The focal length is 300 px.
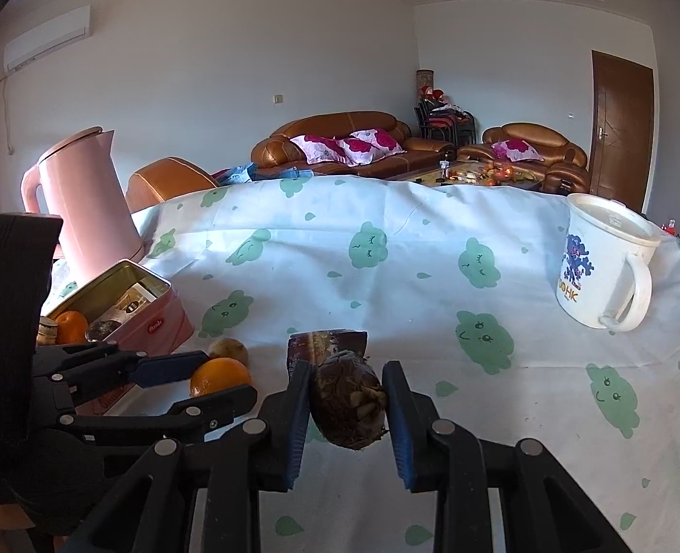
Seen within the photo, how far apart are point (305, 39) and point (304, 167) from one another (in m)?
1.708

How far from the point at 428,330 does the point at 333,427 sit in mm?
136

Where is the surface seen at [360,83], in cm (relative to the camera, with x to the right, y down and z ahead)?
(24.1, -236.2, 308.6)

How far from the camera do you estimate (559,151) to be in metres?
2.467

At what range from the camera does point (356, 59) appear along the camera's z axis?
2915mm

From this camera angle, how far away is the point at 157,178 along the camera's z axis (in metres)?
1.187

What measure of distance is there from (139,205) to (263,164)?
1307mm

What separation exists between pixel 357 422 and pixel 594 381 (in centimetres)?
18.5

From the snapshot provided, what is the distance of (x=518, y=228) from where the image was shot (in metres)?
0.283

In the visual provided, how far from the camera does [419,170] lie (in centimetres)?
271.1

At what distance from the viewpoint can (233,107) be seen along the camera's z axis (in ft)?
7.473

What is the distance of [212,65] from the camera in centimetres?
196.0

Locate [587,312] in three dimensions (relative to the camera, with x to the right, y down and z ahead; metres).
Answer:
(0.212, 0.027, 0.189)

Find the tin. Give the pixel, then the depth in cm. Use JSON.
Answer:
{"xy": [162, 324], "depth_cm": 20.9}

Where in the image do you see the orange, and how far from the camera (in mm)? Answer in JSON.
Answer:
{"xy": [218, 376], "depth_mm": 159}

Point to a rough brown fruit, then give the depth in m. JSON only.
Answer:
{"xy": [348, 400], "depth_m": 0.097}

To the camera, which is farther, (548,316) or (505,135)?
(505,135)

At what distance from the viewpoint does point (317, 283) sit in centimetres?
28.0

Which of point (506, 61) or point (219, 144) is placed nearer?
point (219, 144)

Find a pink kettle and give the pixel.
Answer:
(85, 201)

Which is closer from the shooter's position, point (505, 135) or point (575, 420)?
point (575, 420)
